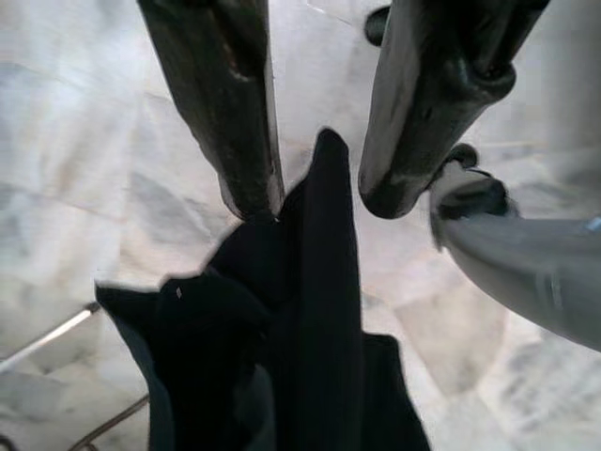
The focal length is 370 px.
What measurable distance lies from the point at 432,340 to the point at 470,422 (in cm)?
31.0

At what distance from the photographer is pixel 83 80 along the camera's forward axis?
29.47 inches

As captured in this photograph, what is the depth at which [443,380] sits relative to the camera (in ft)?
3.221

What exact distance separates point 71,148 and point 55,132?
4.4 cm

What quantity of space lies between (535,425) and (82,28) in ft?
4.711

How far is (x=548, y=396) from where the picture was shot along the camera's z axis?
3.188 ft

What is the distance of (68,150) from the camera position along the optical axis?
81.4cm

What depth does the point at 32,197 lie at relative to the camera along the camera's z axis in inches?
34.15

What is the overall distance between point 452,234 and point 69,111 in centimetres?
79.8

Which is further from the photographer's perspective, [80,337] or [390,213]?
[80,337]

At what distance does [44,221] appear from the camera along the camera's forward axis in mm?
887

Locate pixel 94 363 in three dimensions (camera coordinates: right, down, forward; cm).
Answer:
(-57.5, 36.5, 103.2)

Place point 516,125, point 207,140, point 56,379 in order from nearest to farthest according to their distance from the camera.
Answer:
1. point 207,140
2. point 516,125
3. point 56,379

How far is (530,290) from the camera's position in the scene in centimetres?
25.9

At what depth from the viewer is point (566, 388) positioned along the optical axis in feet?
3.127

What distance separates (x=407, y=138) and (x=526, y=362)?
1085mm

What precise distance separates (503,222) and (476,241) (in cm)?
2.9

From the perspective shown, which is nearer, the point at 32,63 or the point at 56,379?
the point at 32,63

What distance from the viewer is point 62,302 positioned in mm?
966

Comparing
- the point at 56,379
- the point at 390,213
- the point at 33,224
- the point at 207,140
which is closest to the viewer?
the point at 207,140

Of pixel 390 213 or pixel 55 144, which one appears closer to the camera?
pixel 390 213

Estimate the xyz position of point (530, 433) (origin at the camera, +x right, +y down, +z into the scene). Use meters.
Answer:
(0.635, 0.560, 1.030)

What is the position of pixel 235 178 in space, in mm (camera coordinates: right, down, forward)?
(-13, -11, 74)
